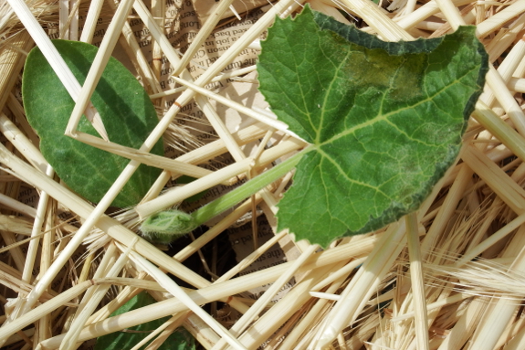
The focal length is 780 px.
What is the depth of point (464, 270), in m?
0.26
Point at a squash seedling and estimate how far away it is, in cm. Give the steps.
Position in the image: (361, 121)
Opposite edges: (194, 223), (473, 28)
Span in the image = √((473 − 194)² + (223 − 28)²) = 340 px
Real span ≈ 10.8 cm
Depth = focal length × real span / span in the image = 780 × 10.8 / 340 = 24.8 cm
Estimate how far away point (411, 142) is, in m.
0.24
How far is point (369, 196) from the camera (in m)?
0.24
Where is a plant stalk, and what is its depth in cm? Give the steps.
Position in the image: (246, 189)
Opposite edges: (194, 220), (312, 147)
Span in the image = √((312 − 194)² + (220 − 147)²) = 139 px
Real span ≈ 4.8 cm
Depth = focal length × real span / span in the image = 780 × 4.8 / 139 = 26.9 cm
